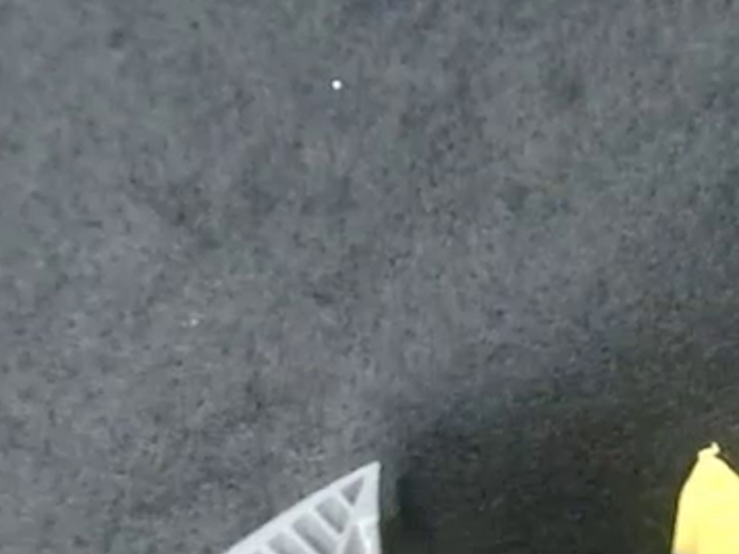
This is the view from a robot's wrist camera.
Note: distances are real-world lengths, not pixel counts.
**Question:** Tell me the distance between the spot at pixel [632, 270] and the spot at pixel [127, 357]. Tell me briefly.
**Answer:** Looks like 2.6 inches.

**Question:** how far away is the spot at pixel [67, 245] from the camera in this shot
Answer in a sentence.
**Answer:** The depth is 4.9 inches.

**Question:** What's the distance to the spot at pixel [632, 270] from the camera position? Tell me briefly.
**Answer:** Somewhere near 4.7 inches.

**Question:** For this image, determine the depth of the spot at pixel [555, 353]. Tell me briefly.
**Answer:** Approximately 4.8 inches.

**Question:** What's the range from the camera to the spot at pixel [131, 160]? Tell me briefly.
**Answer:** About 4.8 inches from the camera.

